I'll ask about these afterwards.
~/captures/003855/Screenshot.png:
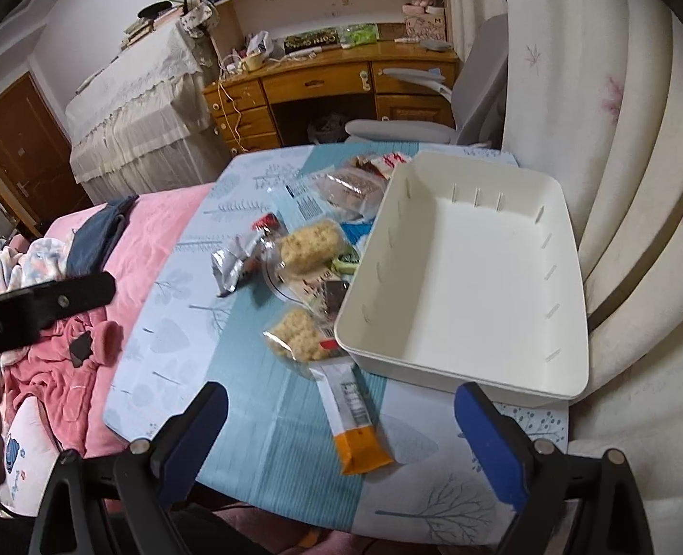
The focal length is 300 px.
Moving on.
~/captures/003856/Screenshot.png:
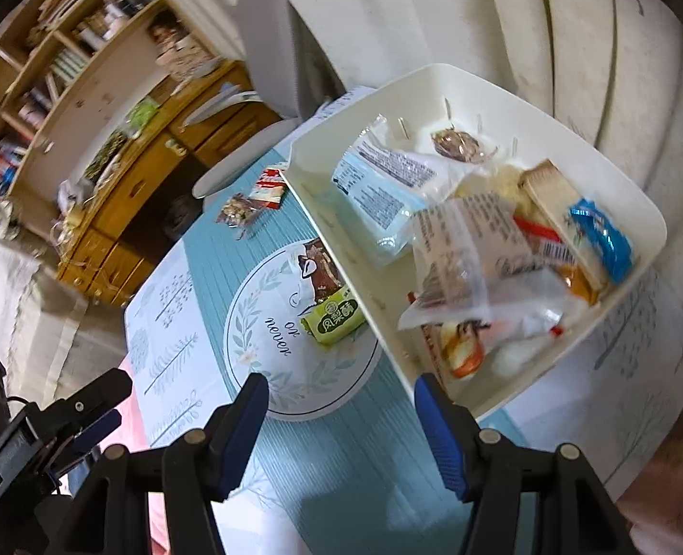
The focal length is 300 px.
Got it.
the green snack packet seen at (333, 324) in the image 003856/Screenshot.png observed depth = 0.272 metres
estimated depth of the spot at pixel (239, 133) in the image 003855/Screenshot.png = 1.317 metres
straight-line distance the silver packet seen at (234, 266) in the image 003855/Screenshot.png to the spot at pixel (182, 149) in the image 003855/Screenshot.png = 1.399 metres
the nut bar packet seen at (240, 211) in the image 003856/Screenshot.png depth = 0.390 metres
